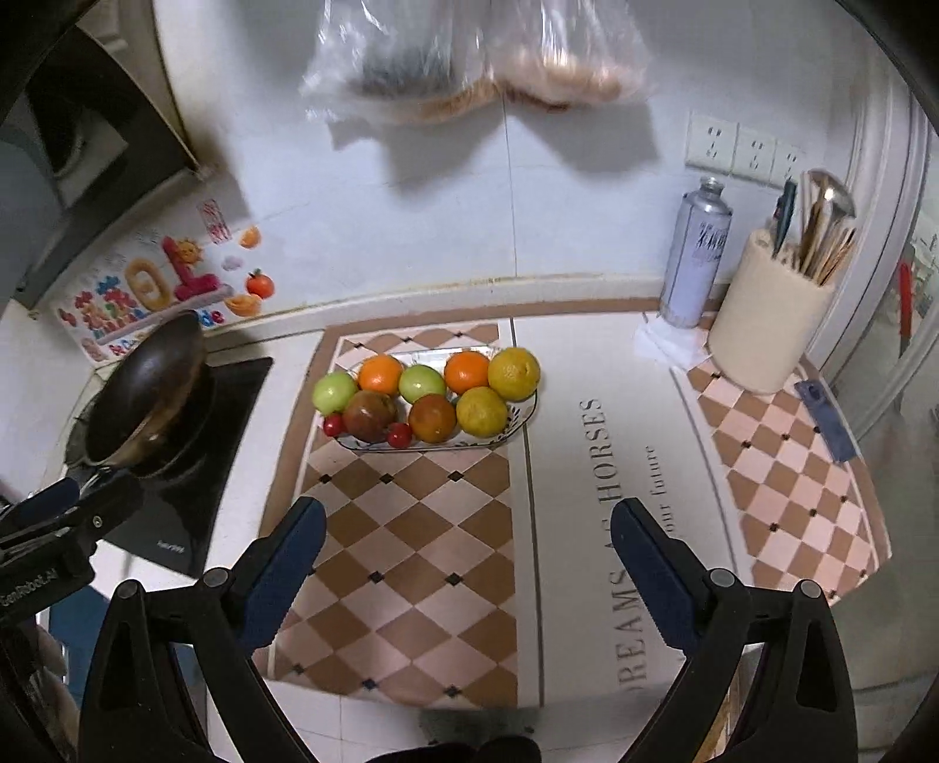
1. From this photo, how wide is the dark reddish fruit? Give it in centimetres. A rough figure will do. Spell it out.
Five centimetres
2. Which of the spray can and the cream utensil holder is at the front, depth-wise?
The cream utensil holder
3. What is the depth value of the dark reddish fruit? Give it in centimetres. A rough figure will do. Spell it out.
Forty centimetres
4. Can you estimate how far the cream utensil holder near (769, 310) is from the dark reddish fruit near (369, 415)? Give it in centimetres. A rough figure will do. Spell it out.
Fifty-two centimetres
